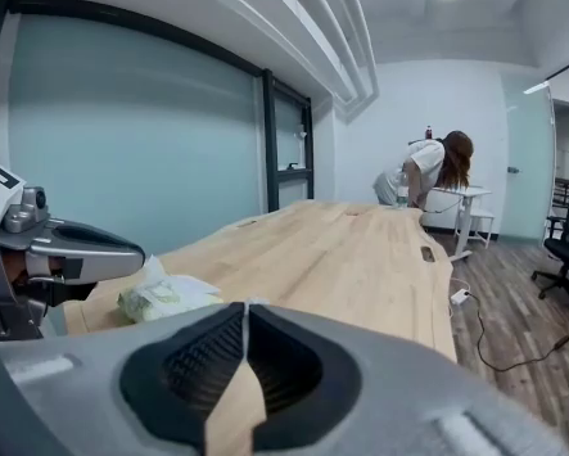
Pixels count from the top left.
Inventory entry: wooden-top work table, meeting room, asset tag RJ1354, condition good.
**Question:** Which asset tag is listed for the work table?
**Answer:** The work table's asset tag is RJ1354.

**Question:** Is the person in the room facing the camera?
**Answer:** No, they aren't.

**Question:** Say which is nearer to the lens: the pack at 166,298 or the point at 332,107.
**Answer:** The pack at 166,298

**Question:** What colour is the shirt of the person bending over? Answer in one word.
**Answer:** White

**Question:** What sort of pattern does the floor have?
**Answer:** It has a wood-grain pattern laid out in planks.

